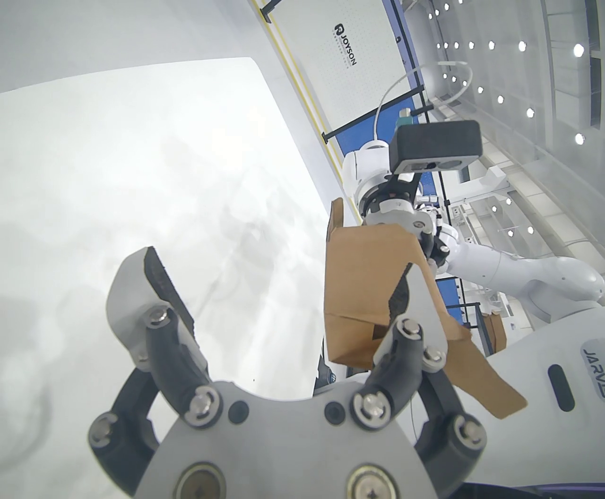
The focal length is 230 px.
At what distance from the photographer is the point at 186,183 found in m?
0.297

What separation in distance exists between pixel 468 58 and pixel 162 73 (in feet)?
23.866

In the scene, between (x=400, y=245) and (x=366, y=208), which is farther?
(x=366, y=208)

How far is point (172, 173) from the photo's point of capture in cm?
28.2

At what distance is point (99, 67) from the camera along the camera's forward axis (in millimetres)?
785

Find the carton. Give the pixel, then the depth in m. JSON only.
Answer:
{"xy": [363, 284], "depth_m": 0.166}

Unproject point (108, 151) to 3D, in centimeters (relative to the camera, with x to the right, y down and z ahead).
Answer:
(-18.5, -10.4, 22.0)

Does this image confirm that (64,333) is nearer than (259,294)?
Yes

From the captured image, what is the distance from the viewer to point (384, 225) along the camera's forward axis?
22.9 centimetres

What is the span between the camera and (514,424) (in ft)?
1.041

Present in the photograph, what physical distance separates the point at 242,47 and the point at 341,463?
2433 mm

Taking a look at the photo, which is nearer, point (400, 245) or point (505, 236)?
point (400, 245)

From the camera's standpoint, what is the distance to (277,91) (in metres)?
2.093

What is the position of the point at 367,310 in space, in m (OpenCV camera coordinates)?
(0.053, 0.039, 0.153)

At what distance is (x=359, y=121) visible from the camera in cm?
264.1

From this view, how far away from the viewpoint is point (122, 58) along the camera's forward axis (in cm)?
87.3

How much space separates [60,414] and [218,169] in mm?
328

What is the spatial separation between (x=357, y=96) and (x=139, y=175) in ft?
9.775
